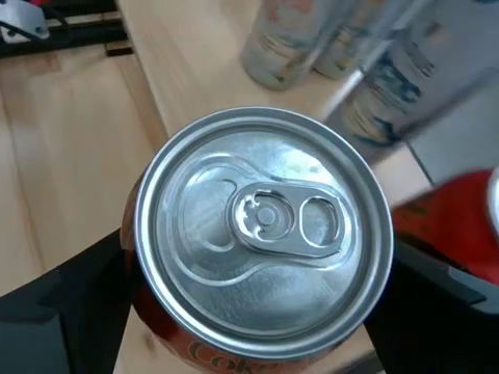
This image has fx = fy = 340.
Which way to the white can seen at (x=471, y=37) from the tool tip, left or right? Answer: I'm going with right.
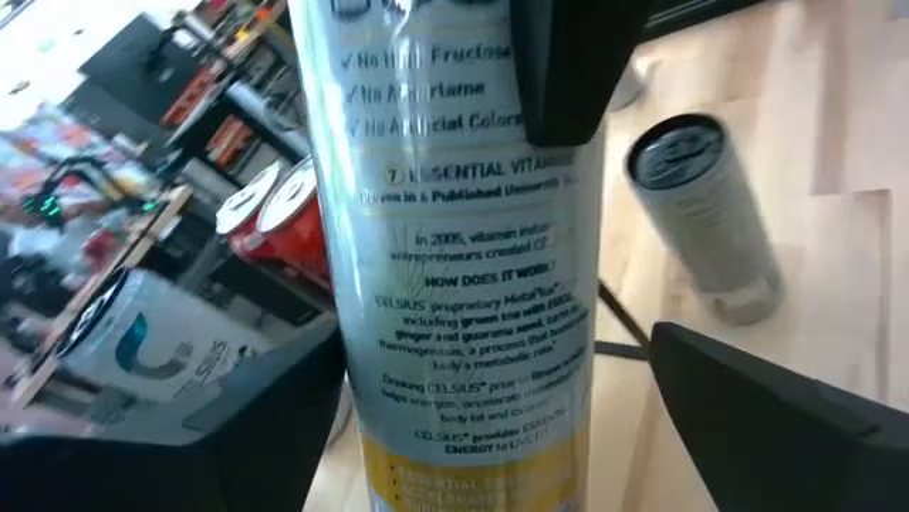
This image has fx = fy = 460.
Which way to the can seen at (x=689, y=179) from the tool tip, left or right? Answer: I'm going with right.
